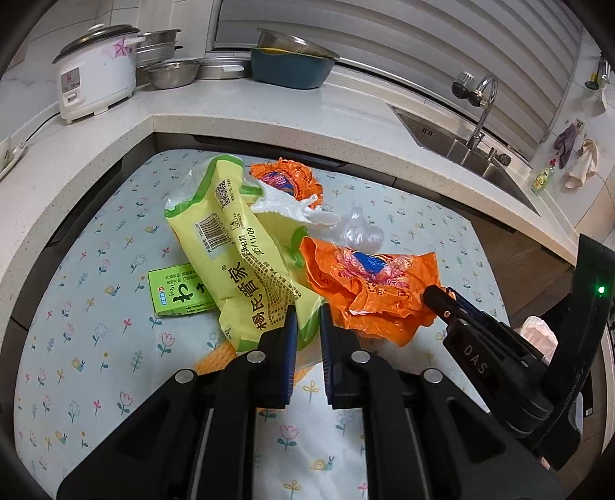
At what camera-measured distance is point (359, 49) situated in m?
0.646

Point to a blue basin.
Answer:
(292, 67)

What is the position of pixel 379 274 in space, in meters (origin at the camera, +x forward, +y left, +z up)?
(0.179, -0.056, -0.019)

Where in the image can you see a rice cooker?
(96, 73)

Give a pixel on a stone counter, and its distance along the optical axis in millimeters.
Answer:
(269, 119), 367 millimeters

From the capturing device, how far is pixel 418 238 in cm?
34.4

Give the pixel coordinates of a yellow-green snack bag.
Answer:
[238,262]

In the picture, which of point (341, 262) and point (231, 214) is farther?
point (341, 262)

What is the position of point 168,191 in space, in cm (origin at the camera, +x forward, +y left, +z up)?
(30.9, 21.3, 8.9)

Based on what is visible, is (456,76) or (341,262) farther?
(456,76)

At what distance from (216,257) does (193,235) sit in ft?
0.084

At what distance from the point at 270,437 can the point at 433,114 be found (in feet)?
3.539

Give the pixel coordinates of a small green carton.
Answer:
(181, 290)

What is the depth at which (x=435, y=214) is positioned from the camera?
407 mm

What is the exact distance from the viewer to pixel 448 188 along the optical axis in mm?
406

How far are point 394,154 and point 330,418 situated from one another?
0.406 metres

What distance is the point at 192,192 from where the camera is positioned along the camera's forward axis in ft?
0.521

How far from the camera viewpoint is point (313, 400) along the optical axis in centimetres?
17.6

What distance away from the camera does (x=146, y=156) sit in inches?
14.46

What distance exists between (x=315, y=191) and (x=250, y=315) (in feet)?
0.732

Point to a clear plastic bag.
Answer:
[361, 231]

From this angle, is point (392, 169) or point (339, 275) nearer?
point (339, 275)

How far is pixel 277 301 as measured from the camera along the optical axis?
136mm
